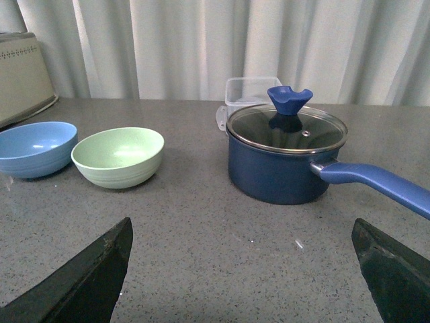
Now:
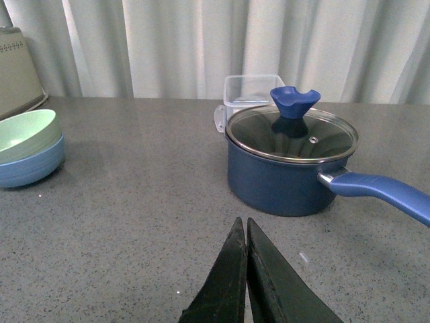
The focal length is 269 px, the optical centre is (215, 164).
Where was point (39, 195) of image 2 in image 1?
[55, 185]
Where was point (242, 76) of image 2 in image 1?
[243, 78]
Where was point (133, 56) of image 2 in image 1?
[139, 59]
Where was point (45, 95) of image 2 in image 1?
[55, 97]
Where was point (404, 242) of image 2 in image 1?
[389, 227]
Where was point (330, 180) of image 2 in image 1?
[320, 169]
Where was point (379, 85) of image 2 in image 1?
[374, 87]
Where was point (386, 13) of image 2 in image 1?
[380, 19]
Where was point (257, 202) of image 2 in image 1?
[255, 191]
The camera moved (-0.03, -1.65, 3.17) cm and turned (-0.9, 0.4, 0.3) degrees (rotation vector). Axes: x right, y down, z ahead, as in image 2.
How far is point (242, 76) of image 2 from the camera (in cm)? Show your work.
In image 1: (243, 78)
Lens distortion: small
Without the rotation = (243, 78) rotated by (0.9, -0.4, -0.3) degrees = (241, 73)
Shift in y = 73 - 76 = -3 px, too small to triangulate
Depth by eye ~ 67.5 cm
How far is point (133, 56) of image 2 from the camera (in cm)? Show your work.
In image 1: (139, 59)
Lens distortion: small
Without the rotation = (139, 59) rotated by (0.9, -0.4, -0.3) degrees = (136, 54)
Shift in x = 136 - 133 = 3 px, too small to triangulate
Depth by eye ~ 68.3 cm
